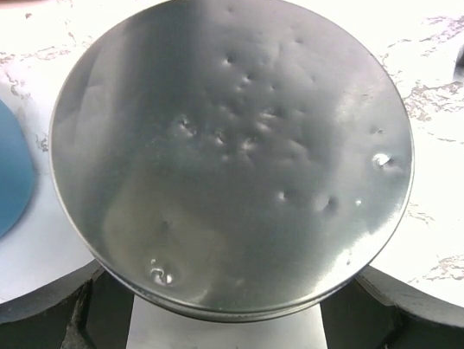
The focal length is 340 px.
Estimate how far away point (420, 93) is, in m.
0.202
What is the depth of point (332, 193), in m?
0.073
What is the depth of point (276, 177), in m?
0.074
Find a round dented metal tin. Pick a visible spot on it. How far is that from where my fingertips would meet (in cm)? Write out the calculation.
Where the fingertips would meet: pixel (229, 247), depth ≈ 14.9 cm
Round dented metal tin: pixel (228, 151), depth ≈ 7.6 cm
Forward = object depth - fingertip depth = 7.6 - 14.9 = -7.3 cm
Right of the fingertips ≈ 0.1 cm
Down from the fingertips ≈ -3.0 cm
Straight-line distance = √(forward² + right² + down²) = √((-7.3)² + 0.1² + (-3.0)²) = 7.9 cm
